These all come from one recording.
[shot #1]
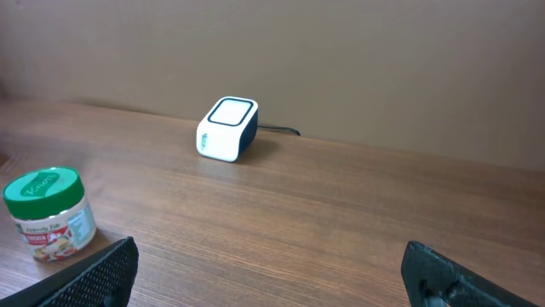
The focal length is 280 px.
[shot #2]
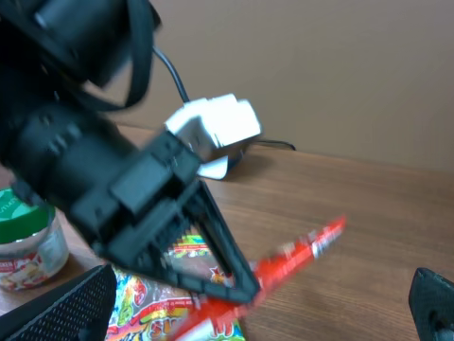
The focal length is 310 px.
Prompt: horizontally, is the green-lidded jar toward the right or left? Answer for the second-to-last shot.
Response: left

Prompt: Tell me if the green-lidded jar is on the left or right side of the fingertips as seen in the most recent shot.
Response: left

